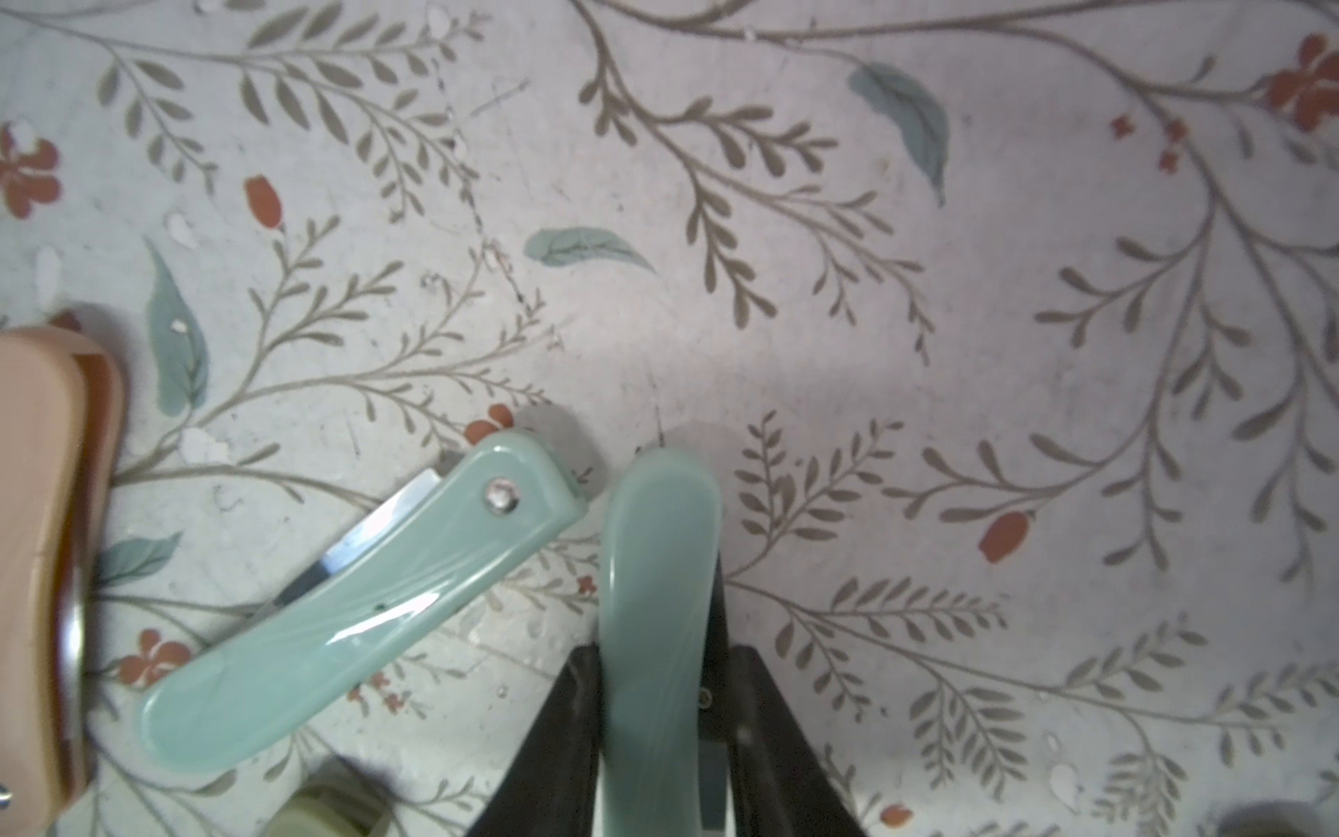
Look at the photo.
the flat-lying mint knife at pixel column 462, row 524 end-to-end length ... 9.8 cm
